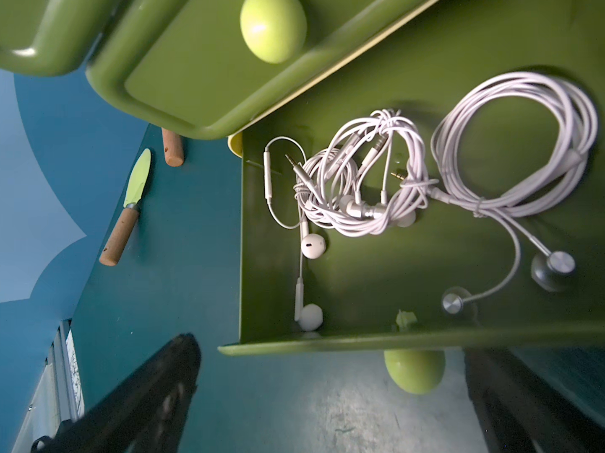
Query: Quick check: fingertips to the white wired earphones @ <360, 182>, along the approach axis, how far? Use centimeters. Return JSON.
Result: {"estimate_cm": 10}
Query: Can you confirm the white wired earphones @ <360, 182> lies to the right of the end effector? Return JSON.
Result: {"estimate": true}
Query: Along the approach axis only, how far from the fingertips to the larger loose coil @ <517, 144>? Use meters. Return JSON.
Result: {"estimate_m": 0.06}
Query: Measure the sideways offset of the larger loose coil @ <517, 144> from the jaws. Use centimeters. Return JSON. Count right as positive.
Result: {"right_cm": 9}
